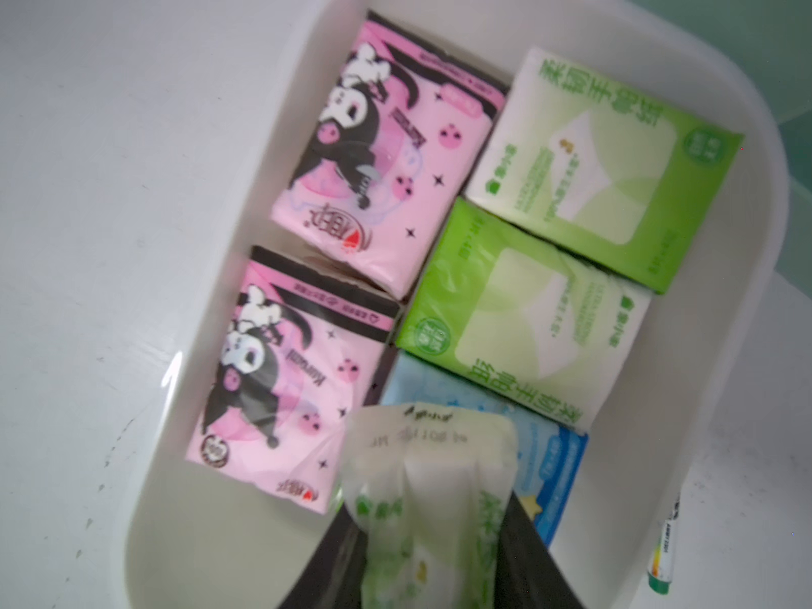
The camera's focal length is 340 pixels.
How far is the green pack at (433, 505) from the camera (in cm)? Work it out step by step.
Real size ≈ 3.4 cm
Endpoints: (345, 505), (507, 505)
Apparent size = 507 − 345 = 162 px
Distance from the camera = focal length × real size / apparent size = 340 × 3.4 / 162 = 7.1 cm
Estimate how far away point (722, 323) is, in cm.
11.2
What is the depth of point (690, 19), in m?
0.104
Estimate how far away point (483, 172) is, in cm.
11.1
